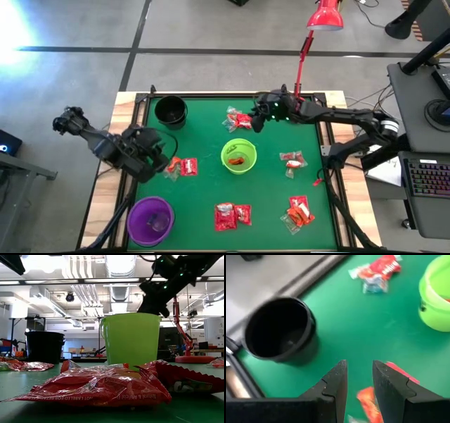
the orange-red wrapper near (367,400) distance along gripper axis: 15 cm
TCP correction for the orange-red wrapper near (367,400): right: 3 cm and down: 17 cm
